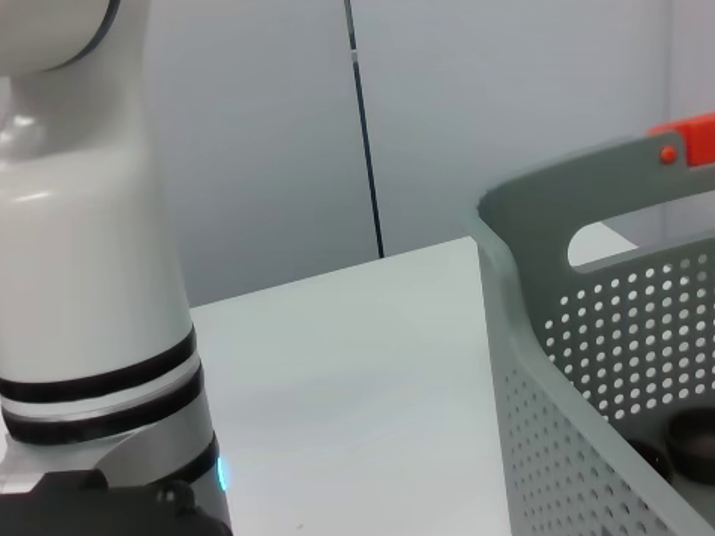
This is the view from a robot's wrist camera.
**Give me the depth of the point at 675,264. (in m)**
0.482 metres

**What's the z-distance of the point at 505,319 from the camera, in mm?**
371 millimetres

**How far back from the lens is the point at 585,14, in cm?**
83.4 centimetres

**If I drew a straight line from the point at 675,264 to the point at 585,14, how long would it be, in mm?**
422 millimetres

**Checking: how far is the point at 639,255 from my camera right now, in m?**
0.474 metres

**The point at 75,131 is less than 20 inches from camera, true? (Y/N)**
Y

